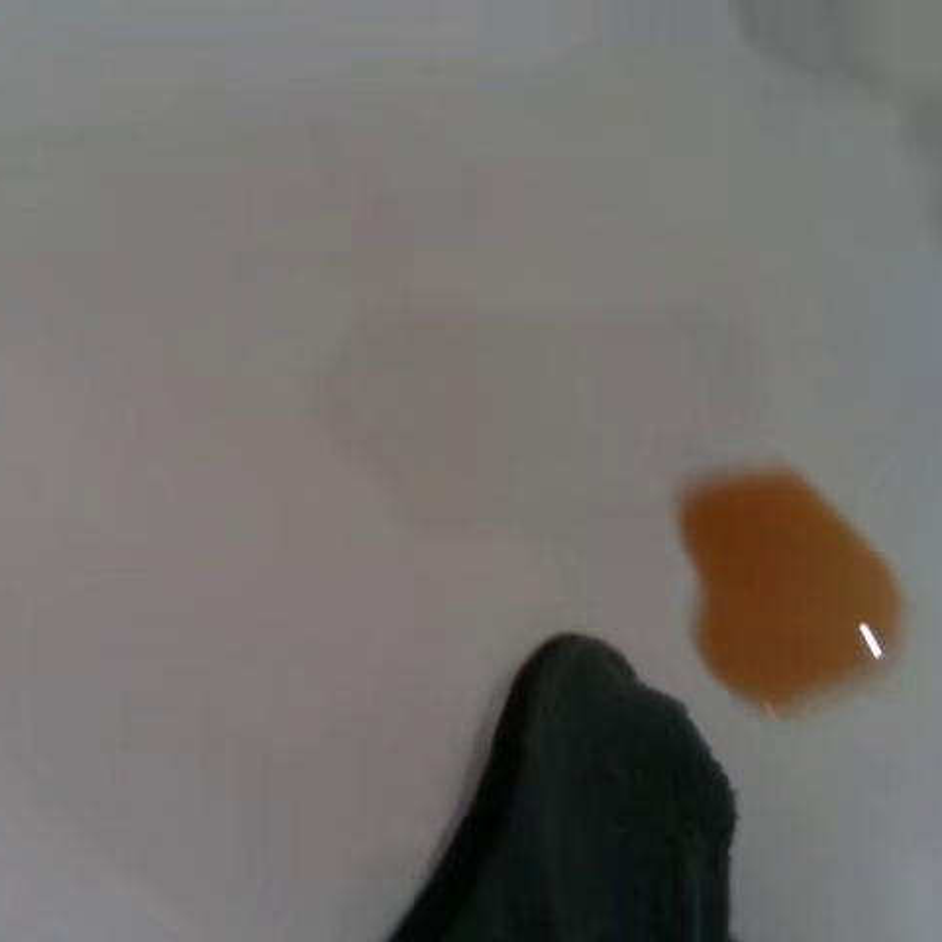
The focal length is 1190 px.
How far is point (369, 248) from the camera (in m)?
0.322
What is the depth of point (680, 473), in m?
0.281
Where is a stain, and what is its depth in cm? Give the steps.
Location: (784, 577)
Edges: (699, 599), (892, 572)
Size in pixels = sqrt((892 - 699)**2 + (599 - 572)**2) = 195 px
Real size ~ 4.3 cm
Distance = focal length * real size / size in pixels = 1190 * 4.3 / 195 = 26.2 cm
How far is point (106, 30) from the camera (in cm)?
37.2
